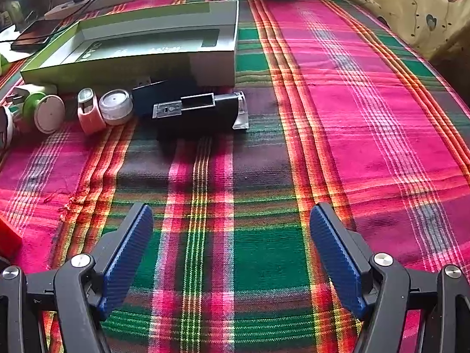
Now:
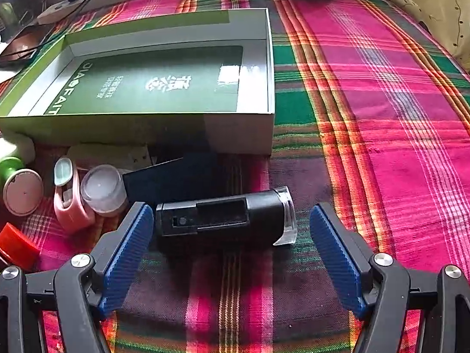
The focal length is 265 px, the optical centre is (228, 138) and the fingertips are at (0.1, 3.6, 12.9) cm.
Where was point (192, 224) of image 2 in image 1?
[178, 109]
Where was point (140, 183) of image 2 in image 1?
[143, 96]
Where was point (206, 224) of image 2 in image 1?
[187, 107]
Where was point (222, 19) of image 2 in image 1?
[204, 9]
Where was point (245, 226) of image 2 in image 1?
[212, 107]
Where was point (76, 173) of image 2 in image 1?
[95, 96]
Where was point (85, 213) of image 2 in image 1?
[101, 118]
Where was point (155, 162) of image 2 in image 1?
[155, 82]
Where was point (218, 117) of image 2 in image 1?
[197, 55]
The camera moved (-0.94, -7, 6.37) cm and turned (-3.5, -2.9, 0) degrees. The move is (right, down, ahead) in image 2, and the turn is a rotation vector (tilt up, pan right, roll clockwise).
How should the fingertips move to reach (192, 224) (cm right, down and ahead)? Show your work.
Same point in image 1: (178, 109)
Lens distortion: small
Without the rotation = (178, 109) rotated by (3.5, 2.9, 0) degrees = (191, 93)
Parallax in y = 93 − 224 = -131 px
Pixels from centre = 93 − 138 = -45 px
Depth = (focal length × move down − pixels from centre × move ahead) / parallax = (265 × (-7) − (-45) × 6.37) / (-131) = (-1855 − (-286.65)) / (-131) = -1568.35 / (-131) = 12.0 cm
Right of the camera = (x − centre x) × depth / focal length = (192 − 228) × 12.0 / 265 = -1.6 cm
Down from the camera = (y − centre y) × depth / focal length = (224 − 138) × 12.0 / 265 = 3.9 cm
Offset = (right, down, depth) − fingertips = (-1.6, 3.9, 12.0) − (0.1, 3.6, 12.9) = (-1.7, 0.3, -0.9) cm
Between the fingers? yes
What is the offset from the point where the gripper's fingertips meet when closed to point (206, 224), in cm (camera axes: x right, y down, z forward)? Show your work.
Same point in image 1: (187, 107)
Lens distortion: small
Without the rotation = (187, 107) rotated by (3.5, 2.9, 0) degrees = (200, 91)
Parallax in y = 91 − 224 = -133 px
Pixels from centre = 91 − 138 = -47 px
Depth = (focal length × move down − pixels from centre × move ahead) / parallax = (265 × (-7) − (-47) × 6.37) / (-133) = (-1855 − (-299.39)) / (-133) = -1555.61 / (-133) = 11.7 cm
Right of the camera = (x − centre x) × depth / focal length = (206 − 228) × 11.7 / 265 = -1.0 cm
Down from the camera = (y − centre y) × depth / focal length = (224 − 138) × 11.7 / 265 = 3.8 cm
Offset = (right, down, depth) − fingertips = (-1.0, 3.8, 11.7) − (0.1, 3.6, 12.9) = (-1.1, 0.2, -1.2) cm
Between the fingers? yes
